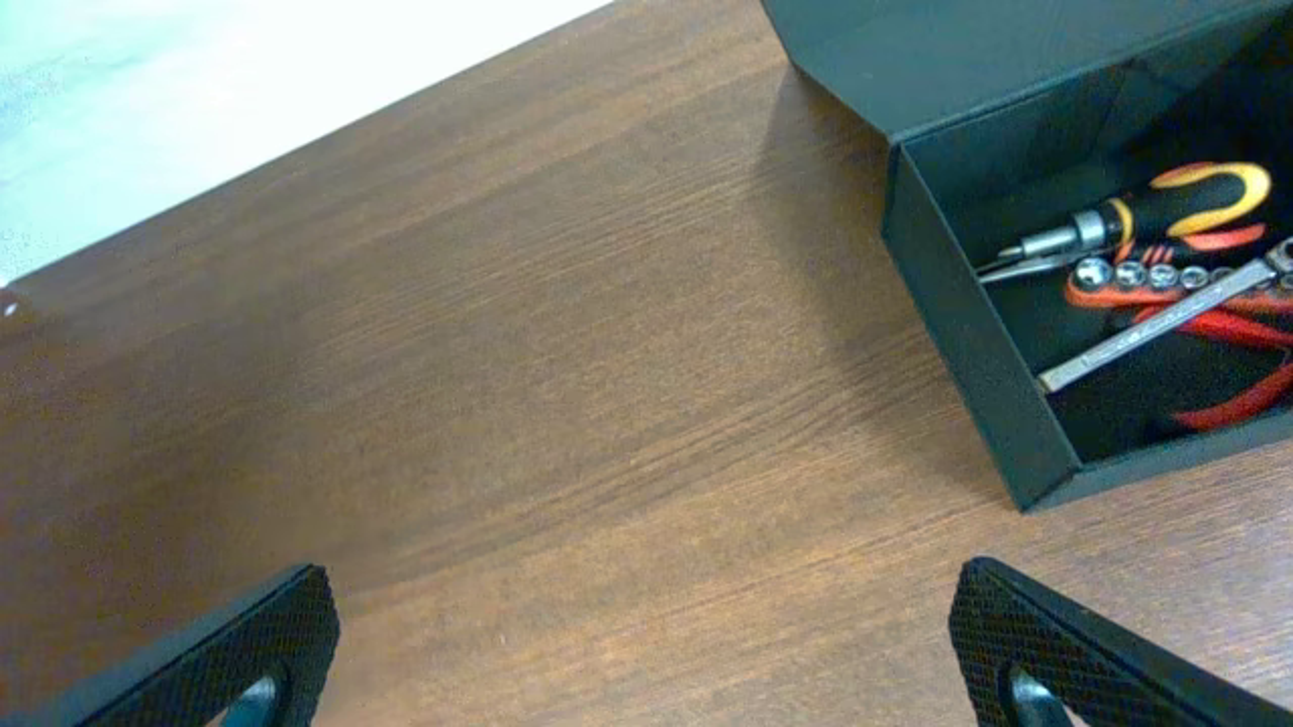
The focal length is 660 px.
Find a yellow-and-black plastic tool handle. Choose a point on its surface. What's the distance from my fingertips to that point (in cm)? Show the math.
Where the fingertips would meet: pixel (640, 597), depth ≈ 9.5 cm
Yellow-and-black plastic tool handle: pixel (1201, 194), depth ≈ 31.8 cm
Forward = object depth - fingertip depth = 31.8 - 9.5 = 22.3 cm
Right of the fingertips ≈ 27.3 cm
Down from the fingertips ≈ -11.7 cm
Distance = √(forward² + right² + down²) = √(22.3² + 27.3² + (-11.7)²) = 37.1 cm
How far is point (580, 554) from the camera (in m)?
0.37
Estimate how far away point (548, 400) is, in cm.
41.5
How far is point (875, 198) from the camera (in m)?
0.41
